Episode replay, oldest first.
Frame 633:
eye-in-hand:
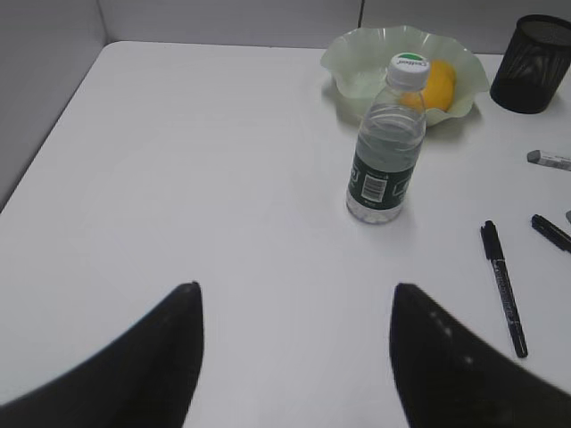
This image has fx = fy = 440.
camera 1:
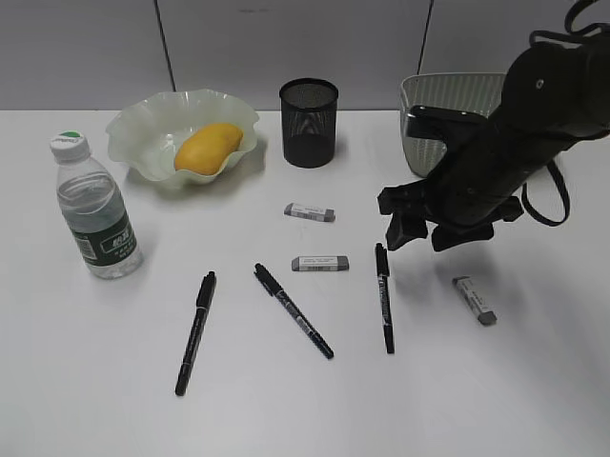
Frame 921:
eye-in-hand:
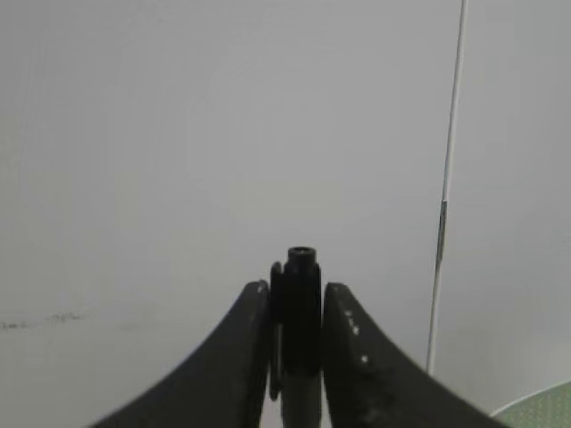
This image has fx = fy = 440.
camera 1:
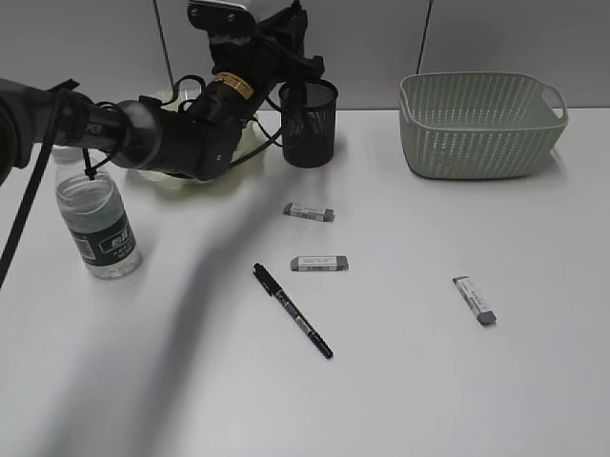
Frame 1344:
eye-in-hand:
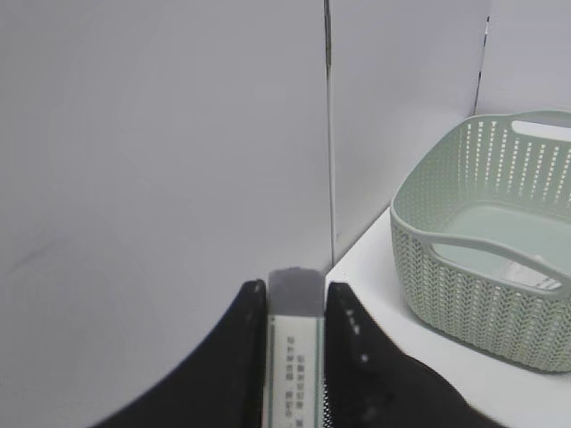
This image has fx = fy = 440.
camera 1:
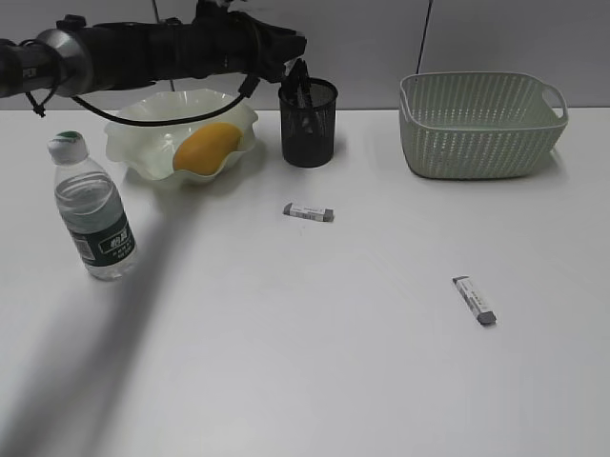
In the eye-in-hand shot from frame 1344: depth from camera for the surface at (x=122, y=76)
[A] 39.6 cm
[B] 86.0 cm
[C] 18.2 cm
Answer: [C] 18.2 cm
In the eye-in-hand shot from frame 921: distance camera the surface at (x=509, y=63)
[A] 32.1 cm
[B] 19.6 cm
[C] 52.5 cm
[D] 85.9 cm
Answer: [A] 32.1 cm
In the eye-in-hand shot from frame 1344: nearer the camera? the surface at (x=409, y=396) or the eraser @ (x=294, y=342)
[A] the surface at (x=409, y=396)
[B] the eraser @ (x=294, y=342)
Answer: [A] the surface at (x=409, y=396)
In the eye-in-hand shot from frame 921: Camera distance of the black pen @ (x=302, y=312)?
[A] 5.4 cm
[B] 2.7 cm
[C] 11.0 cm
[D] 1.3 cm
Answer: [C] 11.0 cm
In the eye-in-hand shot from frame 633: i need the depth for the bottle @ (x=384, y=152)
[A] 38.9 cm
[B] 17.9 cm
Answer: [A] 38.9 cm
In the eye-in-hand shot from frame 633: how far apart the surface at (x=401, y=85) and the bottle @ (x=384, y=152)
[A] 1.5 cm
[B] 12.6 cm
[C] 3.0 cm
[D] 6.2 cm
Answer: [D] 6.2 cm
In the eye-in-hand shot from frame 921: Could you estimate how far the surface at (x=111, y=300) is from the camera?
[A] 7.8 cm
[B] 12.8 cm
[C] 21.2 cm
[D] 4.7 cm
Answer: [C] 21.2 cm
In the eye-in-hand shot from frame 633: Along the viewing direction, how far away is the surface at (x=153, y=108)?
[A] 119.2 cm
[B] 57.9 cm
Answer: [B] 57.9 cm
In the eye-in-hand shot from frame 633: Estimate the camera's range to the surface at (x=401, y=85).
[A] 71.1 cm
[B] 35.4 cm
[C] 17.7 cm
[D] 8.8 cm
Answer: [B] 35.4 cm
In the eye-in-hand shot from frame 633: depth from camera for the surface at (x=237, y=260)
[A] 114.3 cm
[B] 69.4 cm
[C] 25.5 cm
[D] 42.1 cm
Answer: [D] 42.1 cm
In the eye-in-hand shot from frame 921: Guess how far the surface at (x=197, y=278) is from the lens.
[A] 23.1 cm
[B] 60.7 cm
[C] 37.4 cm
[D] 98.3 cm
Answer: [A] 23.1 cm
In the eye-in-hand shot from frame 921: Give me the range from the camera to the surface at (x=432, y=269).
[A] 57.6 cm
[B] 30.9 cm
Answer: [B] 30.9 cm
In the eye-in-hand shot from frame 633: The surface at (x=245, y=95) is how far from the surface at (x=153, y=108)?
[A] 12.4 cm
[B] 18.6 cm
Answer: [A] 12.4 cm
